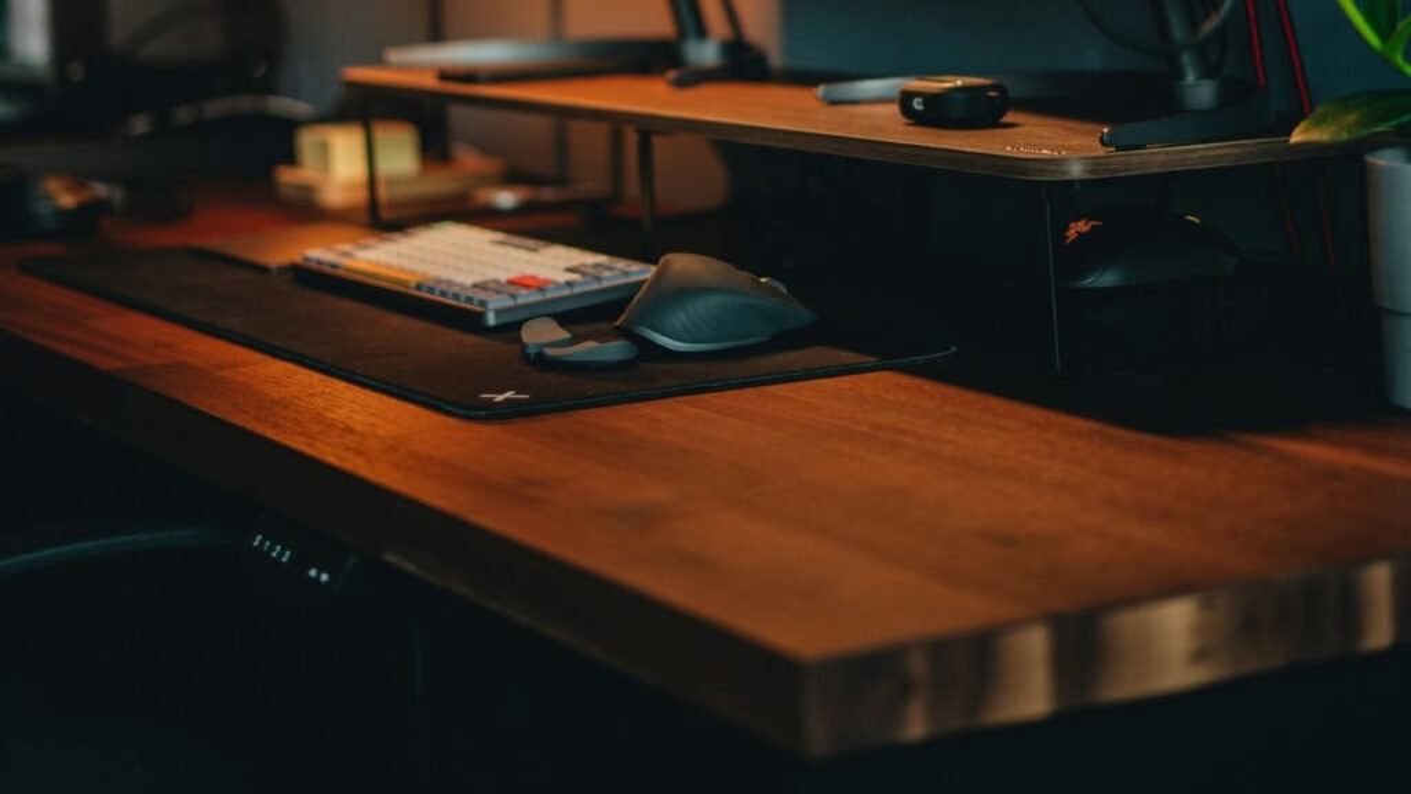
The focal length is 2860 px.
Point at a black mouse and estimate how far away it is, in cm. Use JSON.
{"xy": [710, 306], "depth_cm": 174.5}
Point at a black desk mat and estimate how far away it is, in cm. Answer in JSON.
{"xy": [431, 341], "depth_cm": 182.9}
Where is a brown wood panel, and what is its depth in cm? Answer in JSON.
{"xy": [843, 123], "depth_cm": 186.3}
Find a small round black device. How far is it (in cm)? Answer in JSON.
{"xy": [954, 101], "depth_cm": 180.7}
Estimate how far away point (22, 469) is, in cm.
227.1
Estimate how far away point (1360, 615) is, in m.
1.359
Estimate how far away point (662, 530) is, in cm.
140.9
